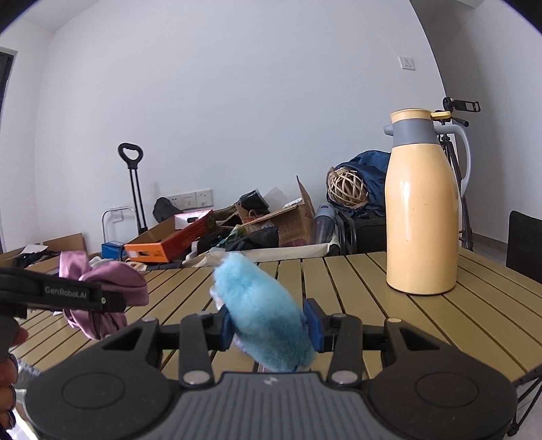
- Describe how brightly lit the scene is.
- Brightly and fairly evenly lit
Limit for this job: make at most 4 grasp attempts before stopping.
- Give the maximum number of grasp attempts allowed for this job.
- 4 attempts
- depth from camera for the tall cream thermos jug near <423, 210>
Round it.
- about 13 inches
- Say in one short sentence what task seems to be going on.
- The gripper seems to be handling a crumpled blue and white item above the table.
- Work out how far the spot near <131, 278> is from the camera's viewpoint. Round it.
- about 8 inches
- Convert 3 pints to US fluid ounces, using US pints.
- 48 fluid ounces
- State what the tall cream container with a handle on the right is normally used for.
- Holding and pouring drinks
